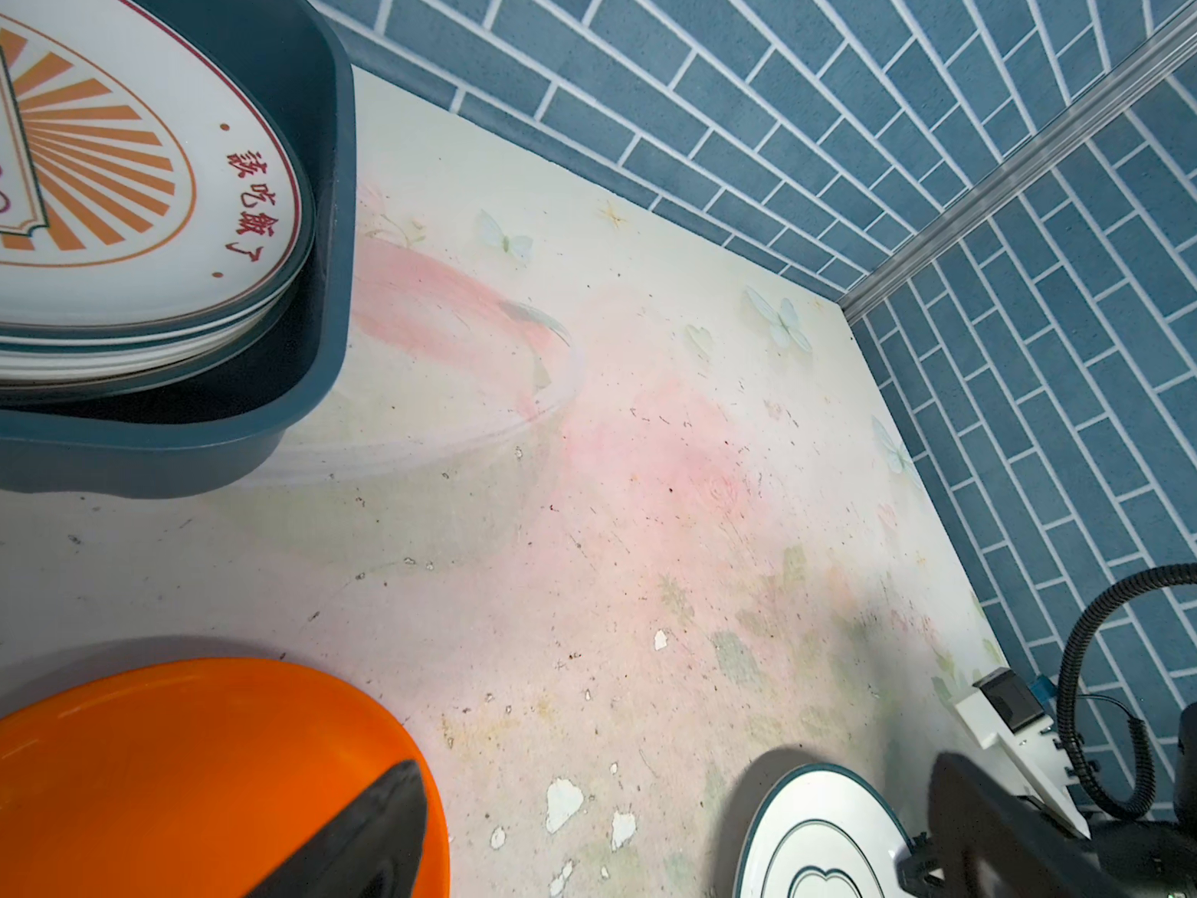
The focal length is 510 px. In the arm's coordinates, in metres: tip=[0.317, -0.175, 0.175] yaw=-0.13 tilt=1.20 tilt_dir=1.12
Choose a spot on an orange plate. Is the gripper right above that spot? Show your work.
Orange plate: at (161, 781)
Going straight down, the gripper lands at: (396, 837)
Gap right in the picture ≈ -0.076 m
Gap up in the picture ≈ 0.011 m
Picture right, in the arm's axes = (cos(yaw), sin(yaw)) = (cos(-0.13), sin(-0.13)) = (0.992, -0.130)
Picture up, in the arm's axes = (-sin(yaw), cos(yaw)) = (0.130, 0.992)
Move = gap right × picture right + gap up × picture up = -0.076 × (0.992, -0.130) + 0.011 × (0.130, 0.992) = (-0.074, 0.021) m
New position = tip + move = (0.317, -0.175) + (-0.074, 0.021) = (0.243, -0.154) m
Length of the move = √((-0.074)² + 0.021²) = 0.077 m
Lined up (within 0.02 m)? 0.077 ≥ 0.02, so no
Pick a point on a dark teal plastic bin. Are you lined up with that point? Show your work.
Dark teal plastic bin: at (176, 440)
Going straight down, the gripper lands at: (396, 837)
Gap right in the picture ≈ -0.105 m
Gap up in the picture ≈ 0.082 m
Picture right, in the arm's axes = (cos(yaw), sin(yaw)) = (cos(-0.13), sin(-0.13)) = (0.992, -0.130)
Picture up, in the arm's axes = (-sin(yaw), cos(yaw)) = (0.130, 0.992)
Move = gap right × picture right + gap up × picture up = -0.105 × (0.992, -0.130) + 0.082 × (0.130, 0.992) = (-0.093, 0.095) m
New position = tip + move = (0.317, -0.175) + (-0.093, 0.095) = (0.224, -0.080) m
Length of the move = √((-0.093)² + 0.095²) = 0.133 m
Lined up (within 0.02 m)? 0.133 ≥ 0.02, so no
